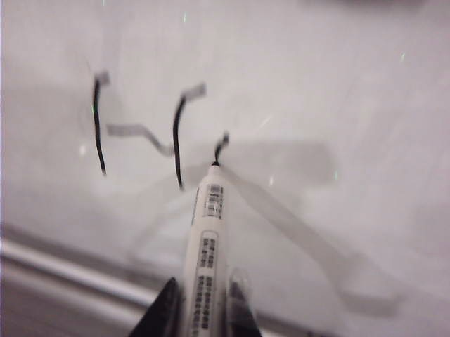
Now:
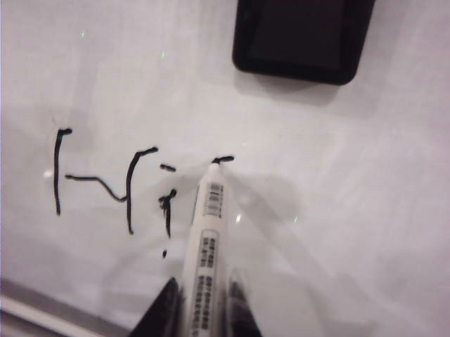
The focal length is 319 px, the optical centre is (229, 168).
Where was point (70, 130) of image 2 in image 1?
[107, 75]
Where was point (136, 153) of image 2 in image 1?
[181, 95]
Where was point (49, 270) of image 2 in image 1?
[100, 230]
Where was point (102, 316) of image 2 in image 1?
[156, 274]
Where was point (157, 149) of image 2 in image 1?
[204, 88]
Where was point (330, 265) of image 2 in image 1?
[411, 207]
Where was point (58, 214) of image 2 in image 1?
[104, 171]
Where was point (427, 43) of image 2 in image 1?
out of view
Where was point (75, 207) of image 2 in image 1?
[120, 162]
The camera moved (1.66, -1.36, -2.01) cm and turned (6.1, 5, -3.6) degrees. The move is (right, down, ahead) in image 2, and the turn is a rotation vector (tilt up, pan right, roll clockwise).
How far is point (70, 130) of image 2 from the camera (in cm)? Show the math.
Match in image 1: (107, 75)
Lens distortion: small
Corrected for the turn = (107, 75) rotated by (-6.1, -5, 3.6) degrees = (83, 100)
Shift in y = 100 - 130 = -30 px
Pixels from centre = 100 - 168 = -68 px
Depth = (focal length × move down - pixels from centre × move ahead) / shift = (319 × (-1.36) - (-68) × (-2.01)) / (-30) = (-433.84 - 136.68) / (-30) = -570.52 / (-30) = 19.0 cm
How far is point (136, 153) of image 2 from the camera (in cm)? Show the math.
Match in image 1: (181, 95)
Lens distortion: small
Corrected for the turn = (181, 95) rotated by (-6.1, -5, 3.6) degrees = (157, 125)
Shift in y = 125 - 153 = -28 px
Pixels from centre = 125 - 168 = -43 px
Depth = (focal length × move down - pixels from centre × move ahead) / shift = (319 × (-1.36) - (-43) × (-2.01)) / (-28) = (-433.84 - 86.43) / (-28) = -520.27 / (-28) = 18.6 cm
